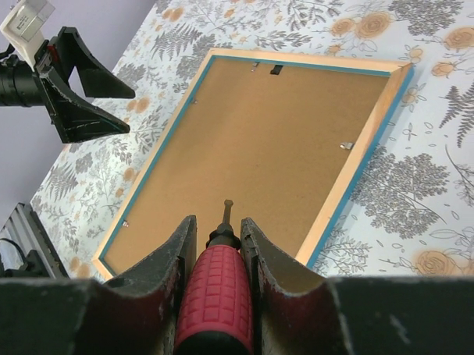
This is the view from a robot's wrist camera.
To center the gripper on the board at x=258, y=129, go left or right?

Right.

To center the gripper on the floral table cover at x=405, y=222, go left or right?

Right.

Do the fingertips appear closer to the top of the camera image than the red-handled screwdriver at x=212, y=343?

Yes.

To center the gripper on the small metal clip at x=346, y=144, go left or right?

Right.

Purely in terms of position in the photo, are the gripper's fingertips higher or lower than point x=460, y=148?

Lower.

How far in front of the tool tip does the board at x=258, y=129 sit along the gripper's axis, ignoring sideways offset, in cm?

About 25.7 centimetres.

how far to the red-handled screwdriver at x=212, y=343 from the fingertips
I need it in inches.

About 2.8 inches.

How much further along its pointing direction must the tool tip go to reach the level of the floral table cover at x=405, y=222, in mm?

About 80 millimetres.

